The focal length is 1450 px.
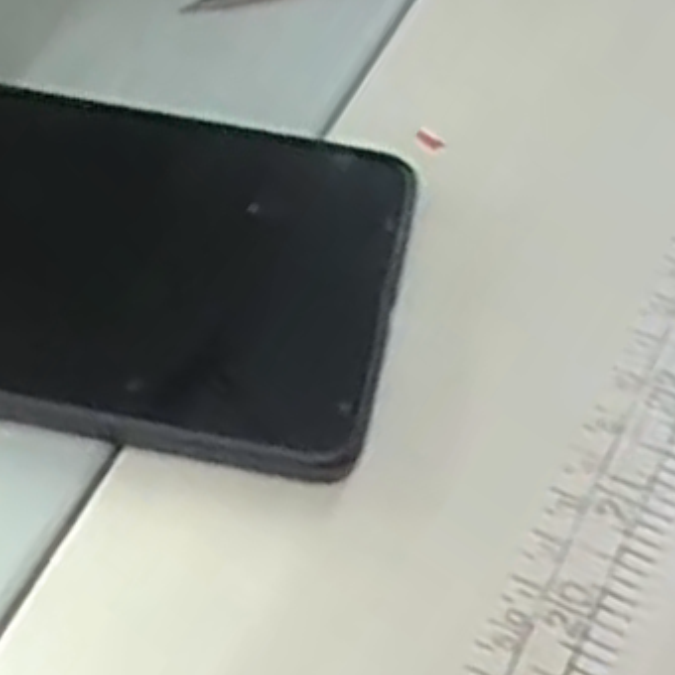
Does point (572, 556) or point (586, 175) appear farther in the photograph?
point (586, 175)

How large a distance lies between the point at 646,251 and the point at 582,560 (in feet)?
0.249

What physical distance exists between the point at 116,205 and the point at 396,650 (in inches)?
4.36

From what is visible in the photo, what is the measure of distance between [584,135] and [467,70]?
3.0 centimetres

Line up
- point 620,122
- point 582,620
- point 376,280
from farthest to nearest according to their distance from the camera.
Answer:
point 620,122
point 376,280
point 582,620

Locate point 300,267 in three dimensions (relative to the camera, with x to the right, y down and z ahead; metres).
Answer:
(-0.008, -0.015, 0.303)

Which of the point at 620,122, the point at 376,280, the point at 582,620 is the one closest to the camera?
the point at 582,620

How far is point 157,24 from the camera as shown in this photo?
340 millimetres

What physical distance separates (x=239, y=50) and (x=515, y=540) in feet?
0.431

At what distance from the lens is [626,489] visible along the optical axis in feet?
0.940

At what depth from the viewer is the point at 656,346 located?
11.92 inches

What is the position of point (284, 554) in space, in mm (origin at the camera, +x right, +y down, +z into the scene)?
(-10, 42, 276)

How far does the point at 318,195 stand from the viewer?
0.307 metres

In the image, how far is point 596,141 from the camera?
33.1cm

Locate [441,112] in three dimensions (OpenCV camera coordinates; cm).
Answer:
(2.3, -5.1, 32.9)

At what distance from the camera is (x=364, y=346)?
297 mm

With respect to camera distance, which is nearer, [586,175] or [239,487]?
[239,487]

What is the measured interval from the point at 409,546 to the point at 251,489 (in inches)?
1.29

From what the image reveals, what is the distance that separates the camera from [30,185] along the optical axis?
308 mm

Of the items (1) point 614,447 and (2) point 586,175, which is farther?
(2) point 586,175

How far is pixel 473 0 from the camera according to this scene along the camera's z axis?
1.116 ft

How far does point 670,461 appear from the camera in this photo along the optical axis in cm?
29.0

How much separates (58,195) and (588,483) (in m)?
0.125
